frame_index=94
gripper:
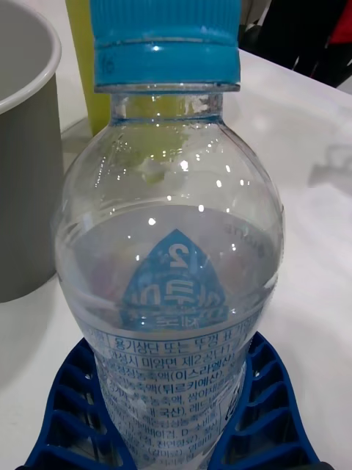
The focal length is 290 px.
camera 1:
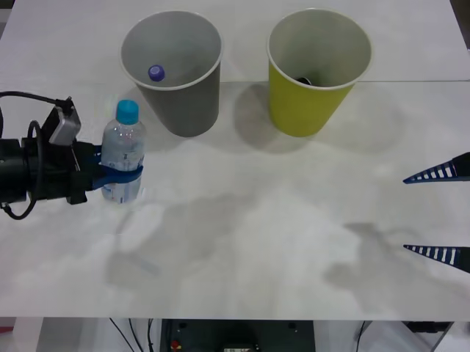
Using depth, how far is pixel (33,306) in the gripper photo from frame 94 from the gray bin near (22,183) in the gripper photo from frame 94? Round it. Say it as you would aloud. Seventeen centimetres.
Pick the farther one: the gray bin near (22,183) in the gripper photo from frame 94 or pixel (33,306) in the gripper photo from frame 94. Pixel (33,306) in the gripper photo from frame 94.
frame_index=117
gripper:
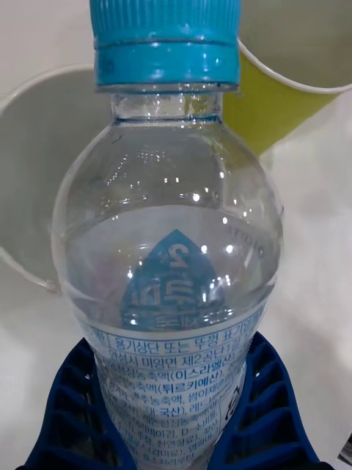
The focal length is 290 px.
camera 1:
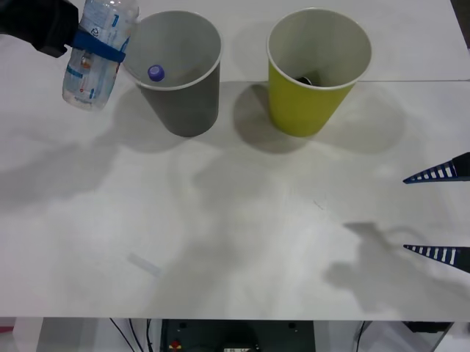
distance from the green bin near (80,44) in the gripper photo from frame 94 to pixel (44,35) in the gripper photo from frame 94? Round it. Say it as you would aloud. Sixteen centimetres.
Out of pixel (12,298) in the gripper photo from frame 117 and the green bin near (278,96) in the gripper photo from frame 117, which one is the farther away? Pixel (12,298) in the gripper photo from frame 117.
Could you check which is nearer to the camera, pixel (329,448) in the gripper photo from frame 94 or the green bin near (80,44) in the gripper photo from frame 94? Pixel (329,448) in the gripper photo from frame 94.
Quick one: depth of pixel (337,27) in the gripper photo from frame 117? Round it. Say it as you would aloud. Thirty-seven centimetres.
